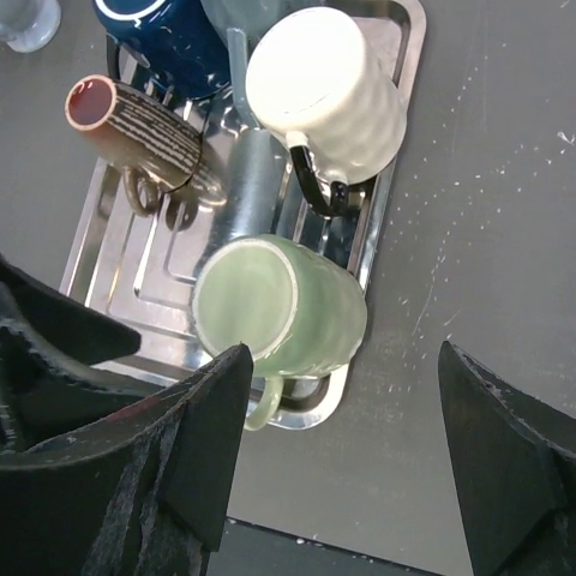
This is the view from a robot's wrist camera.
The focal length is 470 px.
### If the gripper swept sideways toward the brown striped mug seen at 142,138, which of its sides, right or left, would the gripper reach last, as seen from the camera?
Left

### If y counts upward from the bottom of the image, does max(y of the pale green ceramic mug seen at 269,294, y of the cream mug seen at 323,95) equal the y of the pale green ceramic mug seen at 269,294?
No

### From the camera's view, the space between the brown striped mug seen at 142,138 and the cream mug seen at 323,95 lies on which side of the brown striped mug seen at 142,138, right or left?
Right

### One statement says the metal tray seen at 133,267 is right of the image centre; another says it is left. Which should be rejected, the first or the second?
The first

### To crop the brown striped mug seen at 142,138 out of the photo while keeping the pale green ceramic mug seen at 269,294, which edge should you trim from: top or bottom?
Top

